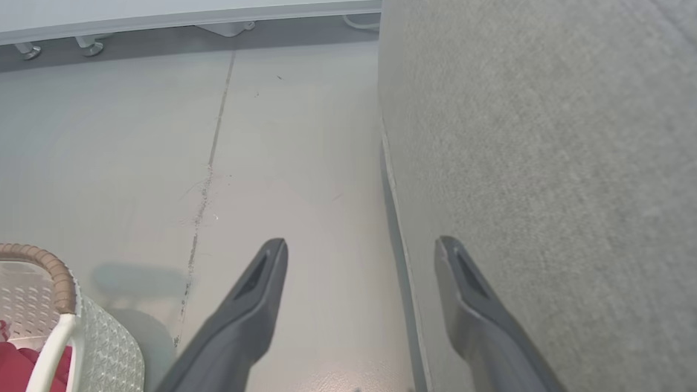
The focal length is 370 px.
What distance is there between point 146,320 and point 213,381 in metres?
0.37

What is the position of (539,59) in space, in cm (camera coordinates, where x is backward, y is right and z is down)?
(-11.8, 6.3, -4.5)

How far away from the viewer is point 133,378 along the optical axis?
0.31 meters

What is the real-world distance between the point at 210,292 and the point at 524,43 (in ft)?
1.21

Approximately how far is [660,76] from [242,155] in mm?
465

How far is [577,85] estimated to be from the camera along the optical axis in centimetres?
10.3

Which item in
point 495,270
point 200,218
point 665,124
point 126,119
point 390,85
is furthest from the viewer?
point 126,119

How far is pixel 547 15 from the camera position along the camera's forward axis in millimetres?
117

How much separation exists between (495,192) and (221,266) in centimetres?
33.6

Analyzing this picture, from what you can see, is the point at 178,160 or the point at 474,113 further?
the point at 178,160

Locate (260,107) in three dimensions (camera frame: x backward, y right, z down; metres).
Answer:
(-0.544, -0.132, -0.132)

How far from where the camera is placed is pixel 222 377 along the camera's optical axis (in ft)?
0.22

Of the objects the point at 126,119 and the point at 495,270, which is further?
the point at 126,119

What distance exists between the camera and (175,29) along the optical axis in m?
0.68

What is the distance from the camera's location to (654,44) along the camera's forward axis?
8.3cm

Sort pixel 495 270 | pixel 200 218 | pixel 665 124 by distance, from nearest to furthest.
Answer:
1. pixel 665 124
2. pixel 495 270
3. pixel 200 218

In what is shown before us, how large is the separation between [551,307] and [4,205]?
0.61m

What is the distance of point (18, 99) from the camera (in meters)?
0.57

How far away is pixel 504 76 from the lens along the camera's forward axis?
13.6 cm

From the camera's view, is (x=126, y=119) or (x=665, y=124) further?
(x=126, y=119)

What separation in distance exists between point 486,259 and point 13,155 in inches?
25.21

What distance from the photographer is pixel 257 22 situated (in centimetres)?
68.0

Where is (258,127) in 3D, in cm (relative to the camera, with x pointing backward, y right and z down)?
(-52.1, -12.9, -9.7)
